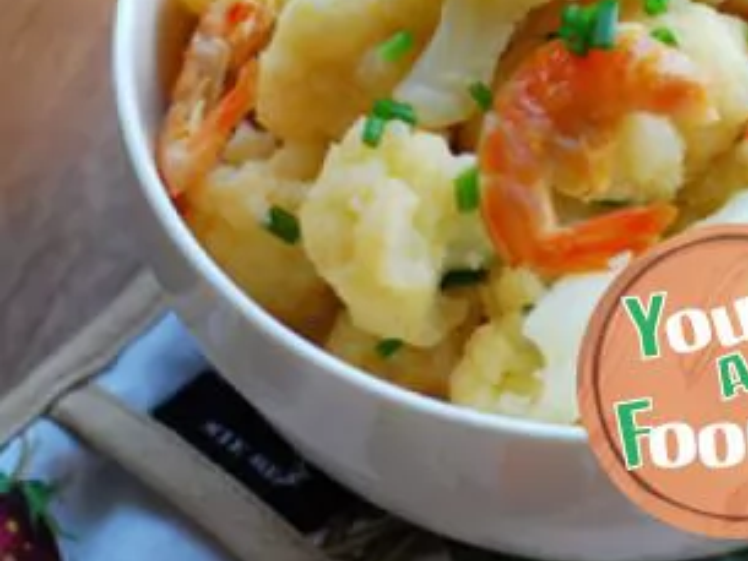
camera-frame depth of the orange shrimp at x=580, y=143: 0.421 m.
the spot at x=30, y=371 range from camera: 0.490 m.
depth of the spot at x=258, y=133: 0.451 m.
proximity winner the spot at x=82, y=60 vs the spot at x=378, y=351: The spot at x=378, y=351.
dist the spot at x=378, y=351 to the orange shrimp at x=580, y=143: 0.043 m.
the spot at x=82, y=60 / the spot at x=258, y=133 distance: 0.101 m.
